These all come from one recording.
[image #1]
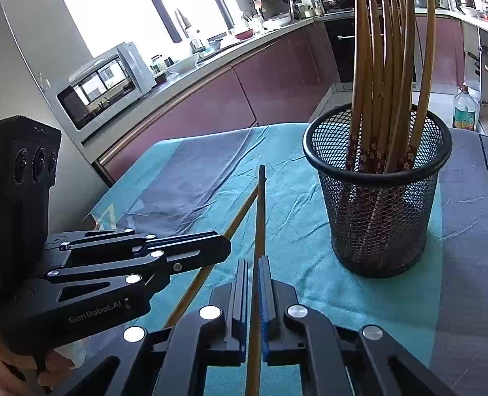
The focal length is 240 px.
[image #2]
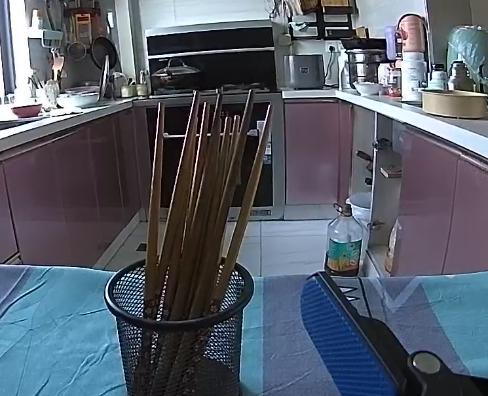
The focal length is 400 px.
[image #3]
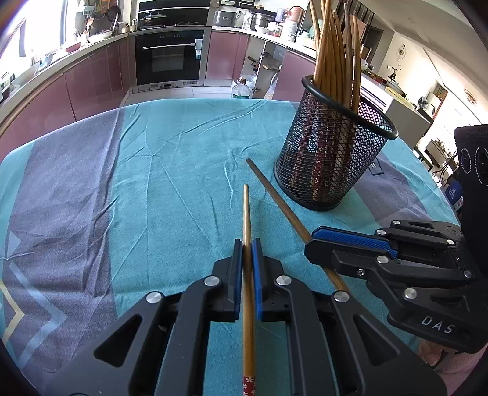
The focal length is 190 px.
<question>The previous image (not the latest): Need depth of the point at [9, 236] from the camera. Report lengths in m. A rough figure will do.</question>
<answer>1.11 m.</answer>
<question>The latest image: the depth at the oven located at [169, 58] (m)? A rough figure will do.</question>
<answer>1.54 m.</answer>
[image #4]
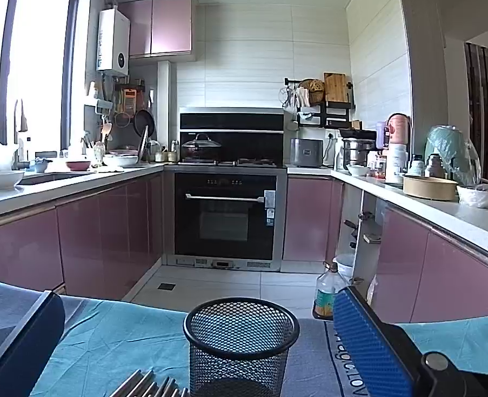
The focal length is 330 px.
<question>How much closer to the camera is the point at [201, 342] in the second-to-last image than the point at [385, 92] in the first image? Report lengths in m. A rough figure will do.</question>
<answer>0.08 m.</answer>
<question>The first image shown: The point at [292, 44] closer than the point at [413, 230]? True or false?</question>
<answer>False.</answer>
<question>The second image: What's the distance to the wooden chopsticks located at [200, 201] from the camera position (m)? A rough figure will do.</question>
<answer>0.28 m.</answer>
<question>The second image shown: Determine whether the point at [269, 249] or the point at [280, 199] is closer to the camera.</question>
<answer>The point at [269, 249].</answer>
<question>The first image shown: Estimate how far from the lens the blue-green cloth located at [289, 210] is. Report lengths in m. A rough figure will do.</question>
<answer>0.24 m.</answer>
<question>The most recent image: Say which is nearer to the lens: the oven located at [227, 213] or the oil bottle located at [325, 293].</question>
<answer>The oil bottle.</answer>
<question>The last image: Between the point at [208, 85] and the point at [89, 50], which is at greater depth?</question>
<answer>The point at [208, 85].</answer>
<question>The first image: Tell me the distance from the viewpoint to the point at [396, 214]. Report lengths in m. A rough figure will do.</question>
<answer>0.11 m.</answer>
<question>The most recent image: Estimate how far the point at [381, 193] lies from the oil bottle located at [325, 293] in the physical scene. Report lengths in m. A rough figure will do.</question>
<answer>0.66 m.</answer>
